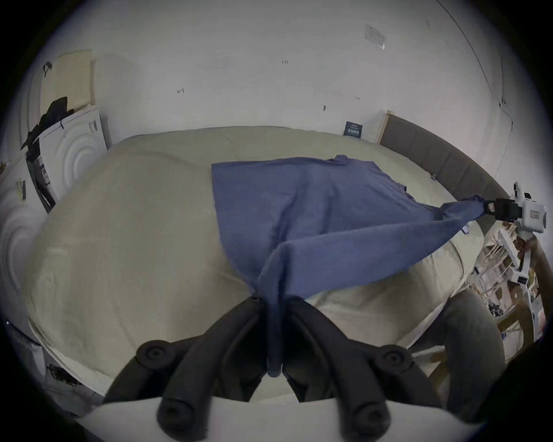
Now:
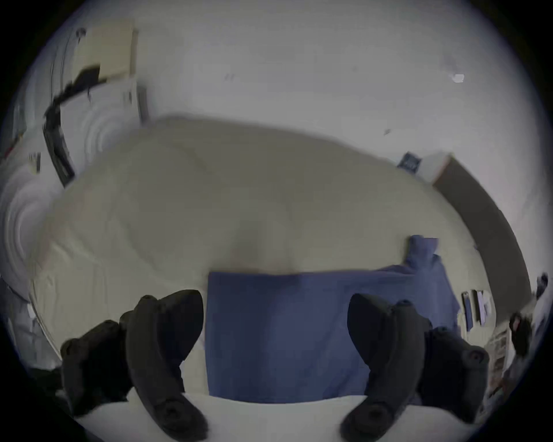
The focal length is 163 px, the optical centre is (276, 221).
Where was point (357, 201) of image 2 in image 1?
[301, 155]
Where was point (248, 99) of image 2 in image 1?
[199, 108]
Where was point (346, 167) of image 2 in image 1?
[291, 139]
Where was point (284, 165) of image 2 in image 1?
[237, 145]
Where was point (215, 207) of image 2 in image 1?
[189, 174]
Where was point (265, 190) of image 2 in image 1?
[225, 159]
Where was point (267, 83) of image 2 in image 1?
[212, 91]
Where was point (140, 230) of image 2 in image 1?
[132, 200]
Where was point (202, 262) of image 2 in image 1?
[186, 201]
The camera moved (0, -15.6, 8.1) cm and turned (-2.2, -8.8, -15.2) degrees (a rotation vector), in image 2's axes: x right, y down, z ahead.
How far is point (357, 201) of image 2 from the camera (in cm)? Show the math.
Match in image 1: (301, 155)
Lens distortion: too large to triangulate
Estimated depth ≈ 43.8 cm
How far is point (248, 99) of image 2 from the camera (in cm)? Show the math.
Match in image 1: (199, 108)
Lens distortion: too large to triangulate
Estimated depth ≈ 73.0 cm
